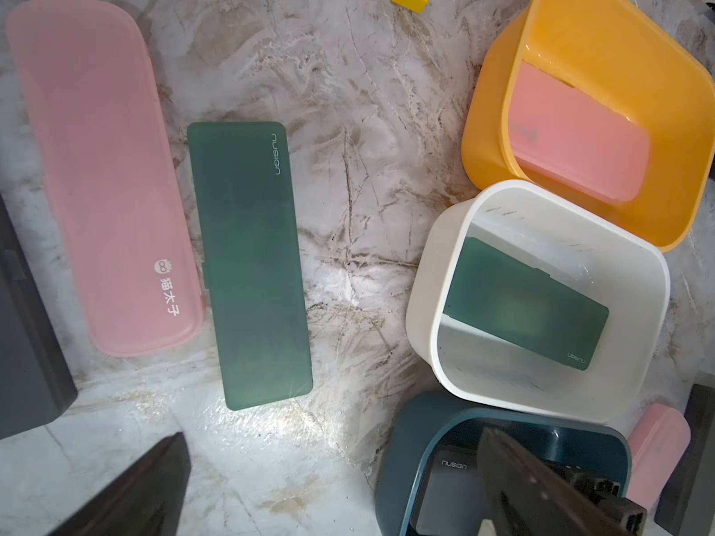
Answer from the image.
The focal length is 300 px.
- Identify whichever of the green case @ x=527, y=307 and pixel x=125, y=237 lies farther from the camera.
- the green case @ x=527, y=307
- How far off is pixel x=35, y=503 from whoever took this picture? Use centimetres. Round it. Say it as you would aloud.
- nineteen centimetres
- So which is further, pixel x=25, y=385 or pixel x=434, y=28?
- pixel x=434, y=28
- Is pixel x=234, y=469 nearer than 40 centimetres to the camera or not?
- yes
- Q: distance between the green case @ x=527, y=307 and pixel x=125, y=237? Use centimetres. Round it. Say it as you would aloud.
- thirty-five centimetres
